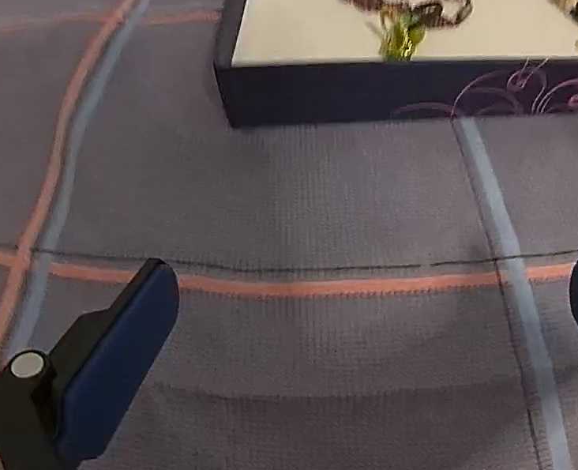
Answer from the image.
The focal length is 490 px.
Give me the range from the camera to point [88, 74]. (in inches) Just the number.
8.5
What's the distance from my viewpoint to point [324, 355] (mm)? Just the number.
139
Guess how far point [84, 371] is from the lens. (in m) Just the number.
0.076
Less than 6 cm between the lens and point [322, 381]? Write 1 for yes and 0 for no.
0
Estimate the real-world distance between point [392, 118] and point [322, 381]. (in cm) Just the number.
10.4
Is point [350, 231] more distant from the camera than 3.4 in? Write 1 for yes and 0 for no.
1
